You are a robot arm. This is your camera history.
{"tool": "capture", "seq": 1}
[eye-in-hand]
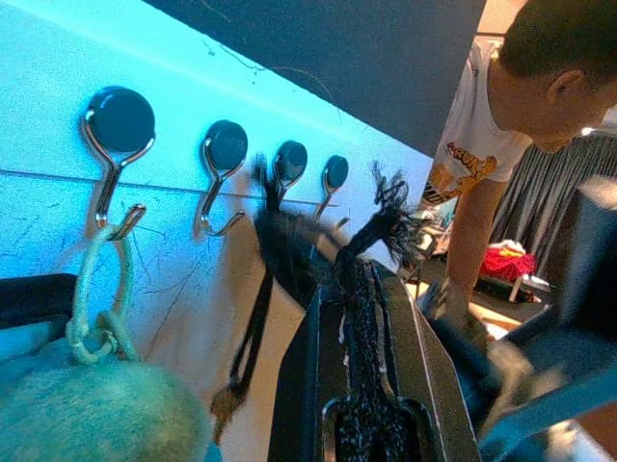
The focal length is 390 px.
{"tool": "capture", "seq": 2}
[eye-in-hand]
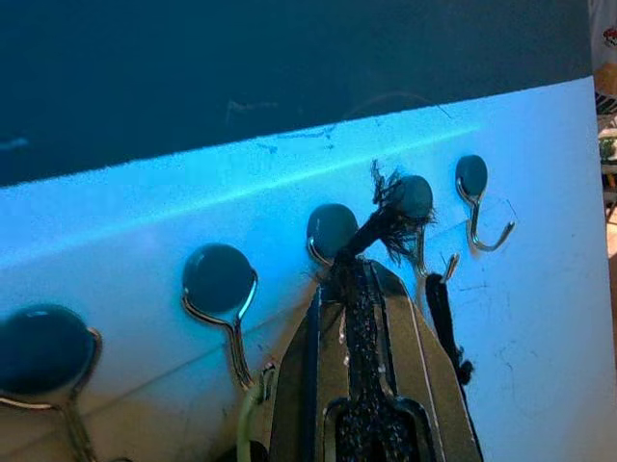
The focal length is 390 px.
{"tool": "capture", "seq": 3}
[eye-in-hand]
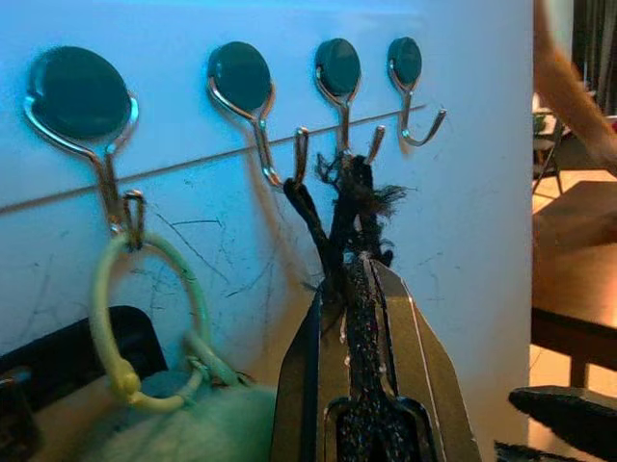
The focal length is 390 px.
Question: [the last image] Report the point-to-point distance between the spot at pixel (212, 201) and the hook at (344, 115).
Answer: They're about 0.060 meters apart.

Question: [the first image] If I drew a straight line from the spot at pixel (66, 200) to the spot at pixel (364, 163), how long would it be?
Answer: That's roughly 0.169 meters.

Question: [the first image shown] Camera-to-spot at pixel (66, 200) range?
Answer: I'd say 0.107 meters.

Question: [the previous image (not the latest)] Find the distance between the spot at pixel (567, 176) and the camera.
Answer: 0.232 meters or so.

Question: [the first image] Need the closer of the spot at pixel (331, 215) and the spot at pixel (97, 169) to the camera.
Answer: The spot at pixel (97, 169) is the nearer one.

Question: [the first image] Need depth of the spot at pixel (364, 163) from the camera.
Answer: 0.240 meters, roughly.

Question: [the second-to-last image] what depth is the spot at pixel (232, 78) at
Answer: That's 0.109 meters.

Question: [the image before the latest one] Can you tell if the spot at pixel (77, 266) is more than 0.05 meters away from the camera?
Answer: yep

